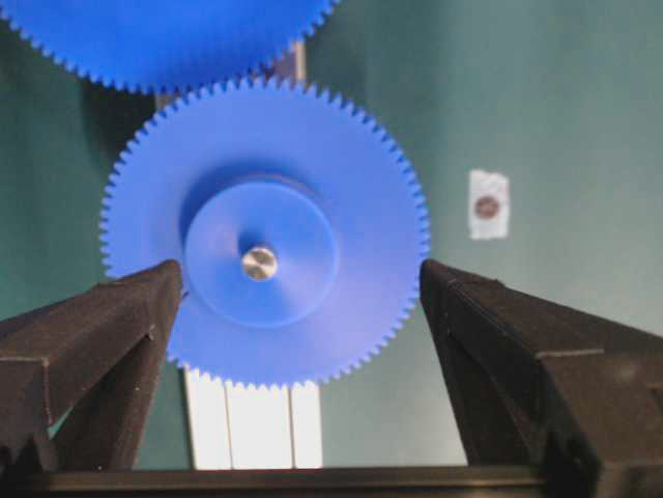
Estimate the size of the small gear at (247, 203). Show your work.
Physical size: about 12.4 cm
Edge pixels: (173, 104), (365, 361)
Apparent size = sqrt((365 - 173)^2 + (361 - 104)^2) = 321 px
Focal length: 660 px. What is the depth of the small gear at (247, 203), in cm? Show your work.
Distance = focal length * physical size / apparent size = 660 * 12.4 / 321 = 25.5 cm
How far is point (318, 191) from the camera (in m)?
0.243
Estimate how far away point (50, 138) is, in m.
0.306
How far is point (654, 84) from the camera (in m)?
0.295
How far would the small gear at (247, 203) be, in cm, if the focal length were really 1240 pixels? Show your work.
Distance = focal length * physical size / apparent size = 1240 * 12.4 / 321 = 47.9 cm
